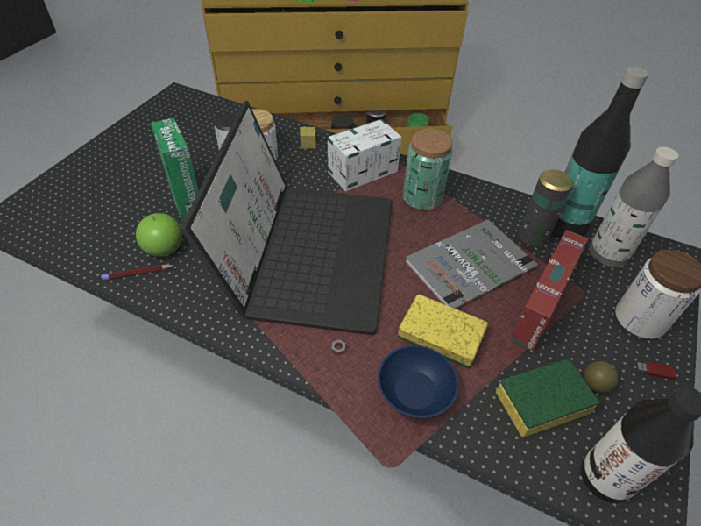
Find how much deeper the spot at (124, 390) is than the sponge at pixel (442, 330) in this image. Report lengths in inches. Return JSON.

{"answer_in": 26.4}

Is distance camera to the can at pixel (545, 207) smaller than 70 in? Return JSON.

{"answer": true}

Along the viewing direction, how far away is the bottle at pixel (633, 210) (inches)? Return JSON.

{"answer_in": 31.6}

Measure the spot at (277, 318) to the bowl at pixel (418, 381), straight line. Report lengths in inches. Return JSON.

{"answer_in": 9.0}

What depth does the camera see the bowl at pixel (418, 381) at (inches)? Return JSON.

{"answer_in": 28.7}

